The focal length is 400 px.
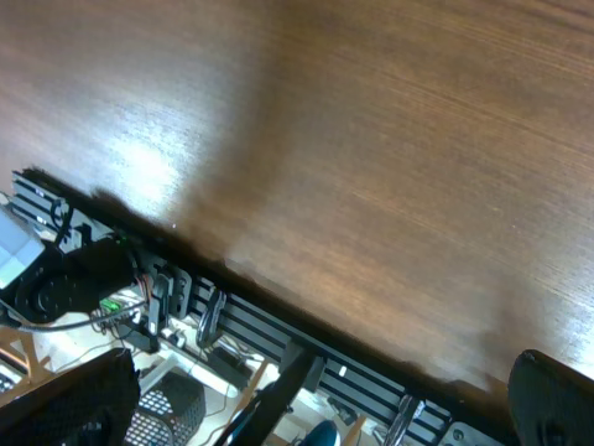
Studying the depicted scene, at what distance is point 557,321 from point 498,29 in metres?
0.23

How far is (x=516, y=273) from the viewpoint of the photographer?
31.8 centimetres

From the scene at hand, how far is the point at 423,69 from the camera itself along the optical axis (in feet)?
1.00

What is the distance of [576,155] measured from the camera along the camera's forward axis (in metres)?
0.28

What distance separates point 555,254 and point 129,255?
0.43m

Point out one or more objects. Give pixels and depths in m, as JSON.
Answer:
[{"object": "wooden table", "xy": [401, 148], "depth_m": 0.330}]

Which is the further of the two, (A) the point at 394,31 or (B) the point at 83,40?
(B) the point at 83,40

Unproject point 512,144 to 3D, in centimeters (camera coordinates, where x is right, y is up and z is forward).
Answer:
(16.4, 6.0, 29.2)

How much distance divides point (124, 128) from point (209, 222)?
14.5 cm

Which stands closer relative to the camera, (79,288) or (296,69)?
(296,69)

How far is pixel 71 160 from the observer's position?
1.701 ft

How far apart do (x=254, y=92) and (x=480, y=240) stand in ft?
0.79

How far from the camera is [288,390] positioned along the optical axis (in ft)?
1.23

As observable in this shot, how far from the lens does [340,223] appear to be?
1.235ft

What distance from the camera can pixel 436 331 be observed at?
367mm

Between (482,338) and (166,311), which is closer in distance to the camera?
(482,338)

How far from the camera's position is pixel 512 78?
0.28 meters

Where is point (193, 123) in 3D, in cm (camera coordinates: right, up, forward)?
(-10.5, 10.2, 41.7)
